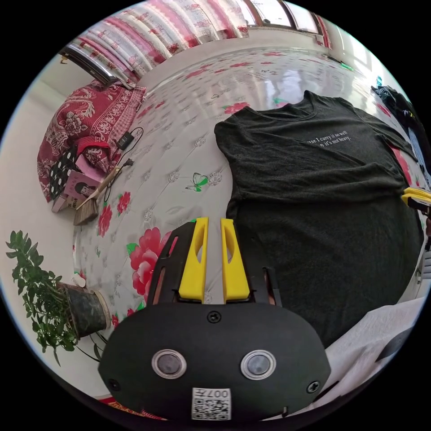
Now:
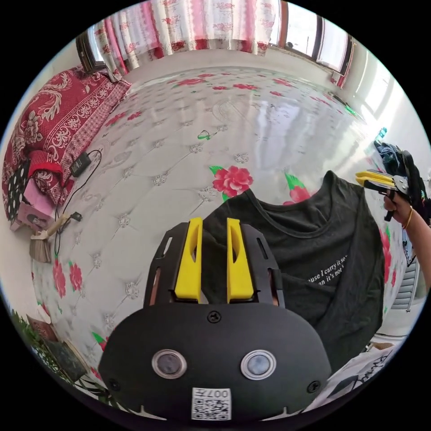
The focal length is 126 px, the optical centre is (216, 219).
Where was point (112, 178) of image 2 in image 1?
[156, 135]
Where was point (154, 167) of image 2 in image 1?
[185, 118]
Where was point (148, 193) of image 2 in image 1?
[184, 129]
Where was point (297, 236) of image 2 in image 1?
[285, 120]
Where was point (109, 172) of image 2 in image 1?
[153, 134]
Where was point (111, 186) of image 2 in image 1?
[156, 138]
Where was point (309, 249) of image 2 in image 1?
[297, 125]
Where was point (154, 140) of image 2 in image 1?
[181, 109]
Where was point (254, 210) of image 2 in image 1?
[251, 114]
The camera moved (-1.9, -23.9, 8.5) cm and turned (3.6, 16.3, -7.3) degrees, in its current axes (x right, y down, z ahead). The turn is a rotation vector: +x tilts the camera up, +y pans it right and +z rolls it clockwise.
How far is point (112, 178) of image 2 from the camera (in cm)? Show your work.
Match in image 1: (156, 135)
Lens distortion: too large to triangulate
Depth: about 26.8 cm
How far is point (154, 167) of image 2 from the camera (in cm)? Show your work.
Match in image 1: (185, 118)
Lens distortion: too large to triangulate
Depth: about 26.8 cm
